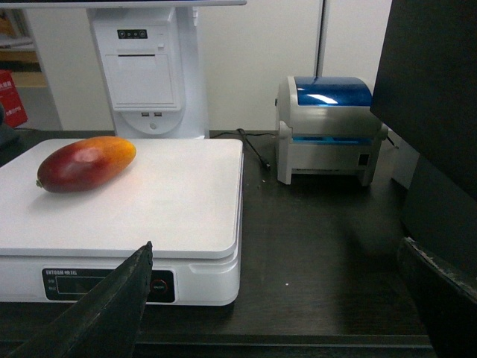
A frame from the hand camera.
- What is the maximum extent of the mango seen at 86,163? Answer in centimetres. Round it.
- about 12 cm
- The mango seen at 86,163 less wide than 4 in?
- yes
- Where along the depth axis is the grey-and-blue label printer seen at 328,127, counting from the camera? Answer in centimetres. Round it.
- about 51 cm
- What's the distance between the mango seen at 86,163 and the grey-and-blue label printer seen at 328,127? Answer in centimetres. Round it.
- about 38 cm
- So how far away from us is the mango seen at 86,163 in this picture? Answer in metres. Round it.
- about 0.35 m
